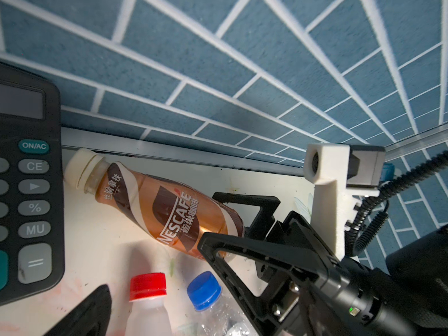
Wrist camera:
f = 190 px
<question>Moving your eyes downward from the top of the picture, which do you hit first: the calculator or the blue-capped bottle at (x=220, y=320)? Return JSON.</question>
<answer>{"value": "the calculator"}</answer>
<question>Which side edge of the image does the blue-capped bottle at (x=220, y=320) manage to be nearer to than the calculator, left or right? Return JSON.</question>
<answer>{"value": "right"}</answer>
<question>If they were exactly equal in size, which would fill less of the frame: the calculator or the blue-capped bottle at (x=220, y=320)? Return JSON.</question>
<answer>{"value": "the blue-capped bottle"}</answer>
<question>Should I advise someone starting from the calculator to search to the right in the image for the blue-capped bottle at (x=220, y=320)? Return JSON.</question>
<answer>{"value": "yes"}</answer>
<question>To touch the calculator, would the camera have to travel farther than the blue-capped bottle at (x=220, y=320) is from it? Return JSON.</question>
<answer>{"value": "no"}</answer>
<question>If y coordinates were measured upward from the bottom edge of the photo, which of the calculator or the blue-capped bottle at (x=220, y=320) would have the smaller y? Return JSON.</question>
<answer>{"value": "the blue-capped bottle"}</answer>
